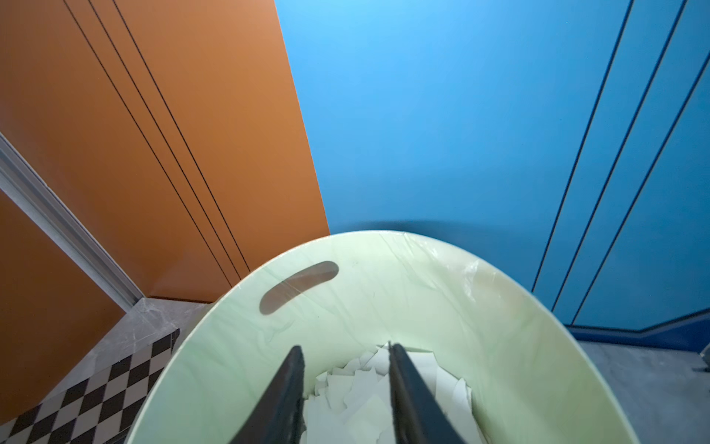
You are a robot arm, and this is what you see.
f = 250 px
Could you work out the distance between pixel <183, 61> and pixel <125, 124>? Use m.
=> 0.165 m
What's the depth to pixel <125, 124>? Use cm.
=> 39.1 cm
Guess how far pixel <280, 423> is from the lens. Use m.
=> 0.063 m
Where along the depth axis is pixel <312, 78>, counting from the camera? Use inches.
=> 11.7 in
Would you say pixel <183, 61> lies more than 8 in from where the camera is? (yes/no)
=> Yes
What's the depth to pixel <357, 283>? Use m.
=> 0.283 m
